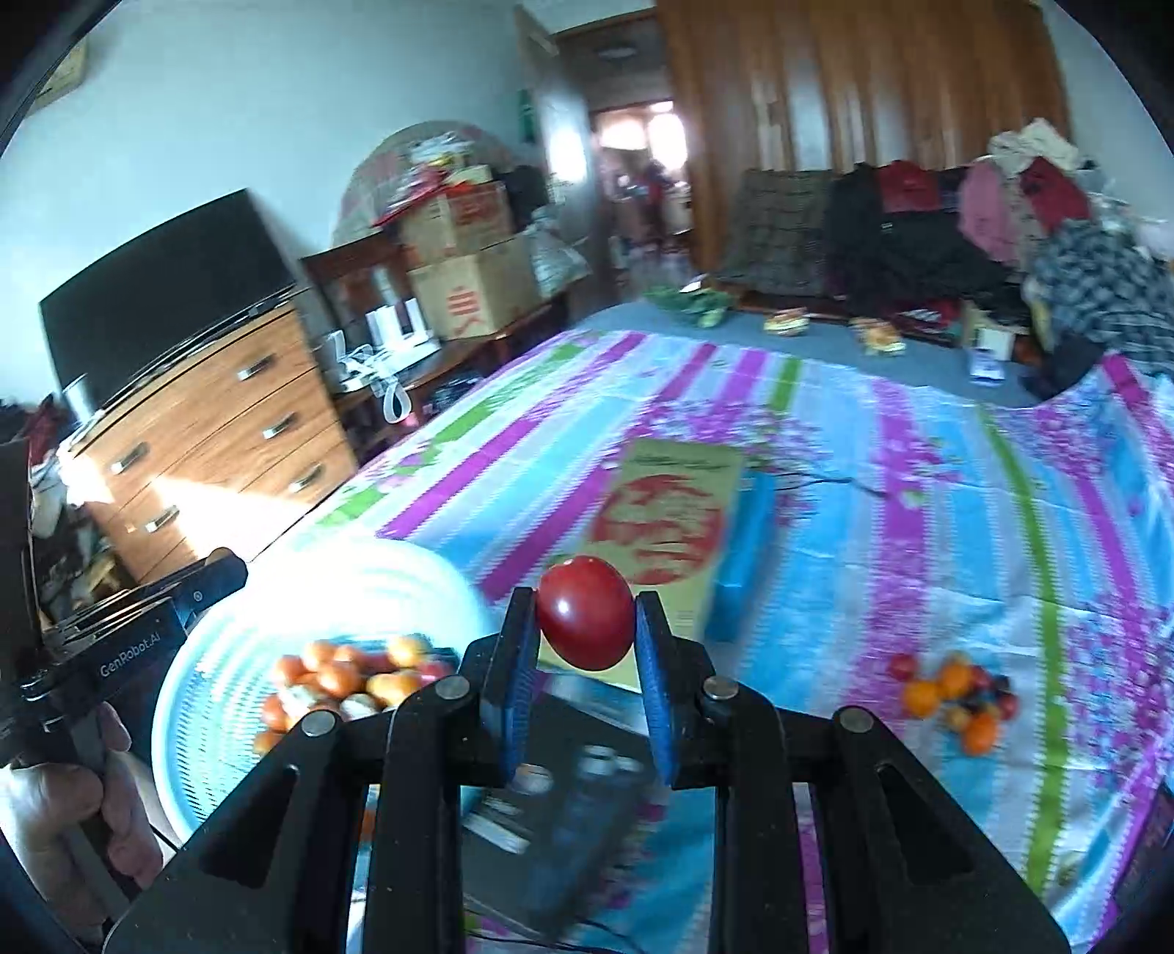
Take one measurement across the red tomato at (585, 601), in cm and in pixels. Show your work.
Physical span ~ 3.0 cm
Edges: (583, 555), (588, 670)
Span in the image = sqrt((588 - 583)**2 + (670 - 555)**2) = 115 px
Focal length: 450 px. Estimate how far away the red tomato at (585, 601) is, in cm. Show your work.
Distance from the camera = focal length * physical span / span in the image = 450 * 3.0 / 115 = 11.7 cm
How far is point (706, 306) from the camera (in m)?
1.049
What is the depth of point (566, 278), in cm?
192.8
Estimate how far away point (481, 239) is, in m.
1.543
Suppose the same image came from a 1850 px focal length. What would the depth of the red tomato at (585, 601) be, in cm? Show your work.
Distance from the camera = focal length * physical span / span in the image = 1850 * 3.0 / 115 = 48.3 cm
